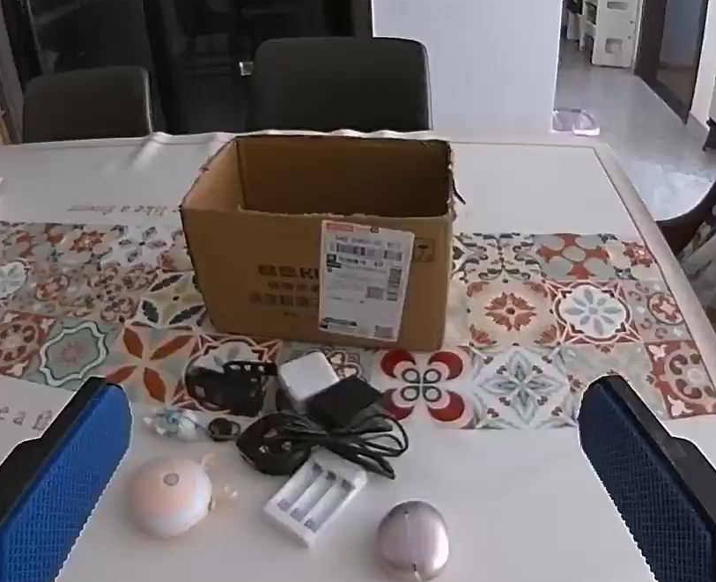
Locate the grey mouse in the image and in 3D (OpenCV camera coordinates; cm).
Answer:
(415, 537), at (3.9, 17.2, 34.9)

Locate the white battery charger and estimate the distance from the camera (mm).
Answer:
[316, 499], 401 mm

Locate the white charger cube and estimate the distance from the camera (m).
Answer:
(309, 376), 0.468 m

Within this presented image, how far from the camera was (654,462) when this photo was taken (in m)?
0.082

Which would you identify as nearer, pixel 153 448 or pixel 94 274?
pixel 153 448

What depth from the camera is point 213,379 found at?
18.43 inches

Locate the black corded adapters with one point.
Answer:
(321, 427)

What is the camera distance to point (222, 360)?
52.2 cm

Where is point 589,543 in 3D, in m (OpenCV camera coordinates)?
(0.174, 0.197, 0.355)

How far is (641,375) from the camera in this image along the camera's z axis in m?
0.472

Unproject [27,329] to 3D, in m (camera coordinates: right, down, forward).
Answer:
(-0.390, 0.056, 0.559)

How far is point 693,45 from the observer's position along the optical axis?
9.906ft

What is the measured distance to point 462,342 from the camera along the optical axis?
1.729 feet

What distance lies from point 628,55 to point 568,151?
129.85 inches

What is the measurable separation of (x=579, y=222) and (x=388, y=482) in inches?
17.44

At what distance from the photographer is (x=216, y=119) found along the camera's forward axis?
1.939m

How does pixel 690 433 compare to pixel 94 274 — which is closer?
pixel 690 433

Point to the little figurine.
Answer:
[173, 424]

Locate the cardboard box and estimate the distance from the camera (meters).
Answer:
(321, 255), 0.455 meters

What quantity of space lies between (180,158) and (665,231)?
0.786 m

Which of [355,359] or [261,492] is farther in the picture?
[355,359]

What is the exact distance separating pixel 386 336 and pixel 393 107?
66.1cm

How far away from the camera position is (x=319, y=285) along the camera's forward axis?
1.568 ft
